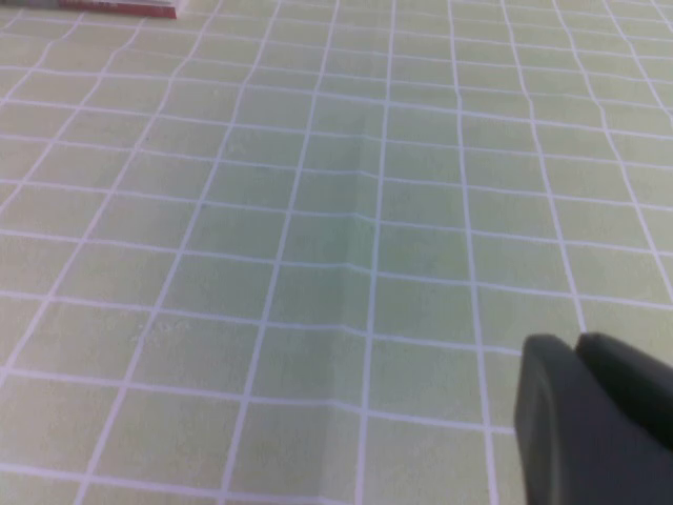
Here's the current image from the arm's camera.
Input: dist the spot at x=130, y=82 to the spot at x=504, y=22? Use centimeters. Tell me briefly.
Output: A string stretched from the spot at x=130, y=82 to the spot at x=504, y=22 would measure 31.0 centimeters.
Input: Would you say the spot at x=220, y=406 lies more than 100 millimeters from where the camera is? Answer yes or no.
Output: Yes
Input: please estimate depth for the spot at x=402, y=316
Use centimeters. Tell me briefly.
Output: Along the camera's viewing axis, the spot at x=402, y=316 is 28.9 centimeters out.
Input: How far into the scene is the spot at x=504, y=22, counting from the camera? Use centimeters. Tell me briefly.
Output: The camera is separated from the spot at x=504, y=22 by 53.7 centimeters.
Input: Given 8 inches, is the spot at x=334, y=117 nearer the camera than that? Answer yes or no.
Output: No
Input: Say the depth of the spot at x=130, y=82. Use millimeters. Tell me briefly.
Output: Measured from the camera, the spot at x=130, y=82 is 428 millimeters away.
